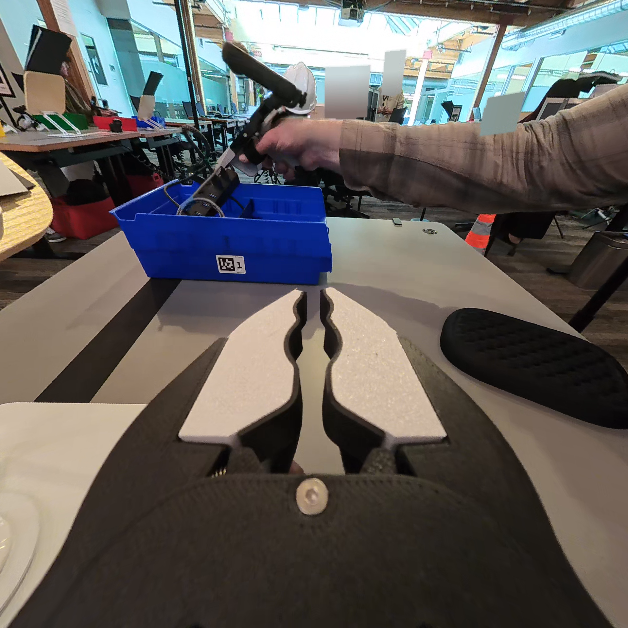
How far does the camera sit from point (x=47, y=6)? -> 105.8 inches
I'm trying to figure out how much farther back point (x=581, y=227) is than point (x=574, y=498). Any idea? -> 123.5 inches
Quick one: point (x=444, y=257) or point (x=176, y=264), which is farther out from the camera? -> point (x=444, y=257)
